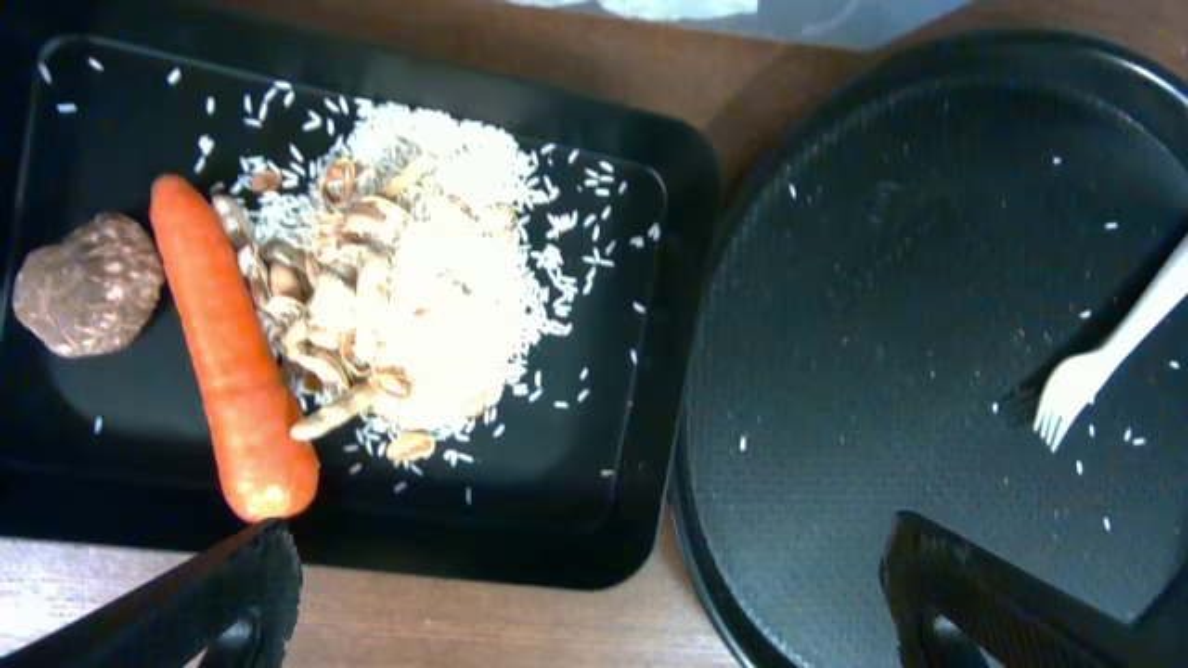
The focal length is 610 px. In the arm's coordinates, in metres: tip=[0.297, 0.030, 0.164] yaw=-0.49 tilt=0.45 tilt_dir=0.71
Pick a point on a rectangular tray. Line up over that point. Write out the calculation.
Rectangular tray: at (112, 446)
Where the gripper would land: (526, 398)
Offset right in the picture ≈ -0.162 m
Offset up in the picture ≈ -0.017 m
Picture right, in the arm's axes = (cos(yaw), sin(yaw)) = (cos(-0.49), sin(-0.49)) = (0.882, -0.471)
Picture up, in the arm's axes = (-sin(yaw), cos(yaw)) = (0.471, 0.882)
Move = offset right · picture right + offset up · picture up = -0.162 · (0.882, -0.471) + (-0.017) · (0.471, 0.882) = (-0.151, 0.061) m
Goal = tip + move = (0.297, 0.030) + (-0.151, 0.061) = (0.146, 0.091) m
Distance to move = √((-0.151)² + 0.061²) = 0.163 m
Lined up to begin with (within 0.02 m)? 0.163 ≥ 0.02, so no
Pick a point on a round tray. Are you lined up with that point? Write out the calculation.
Round tray: at (873, 223)
Where the gripper would land: (526, 398)
Offset right in the picture ≈ 0.166 m
Offset up in the picture ≈ 0.082 m
Picture right, in the arm's axes = (cos(yaw), sin(yaw)) = (cos(-0.49), sin(-0.49)) = (0.882, -0.471)
Picture up, in the arm's axes = (-sin(yaw), cos(yaw)) = (0.471, 0.882)
Move = offset right · picture right + offset up · picture up = 0.166 · (0.882, -0.471) + 0.082 · (0.471, 0.882) = (0.185, -0.006) m
Goal = tip + move = (0.297, 0.030) + (0.185, -0.006) = (0.482, 0.024) m
Distance to move = √(0.185² + (-0.006)²) = 0.185 m
Lined up (within 0.02 m)? 0.185 ≥ 0.02, so no
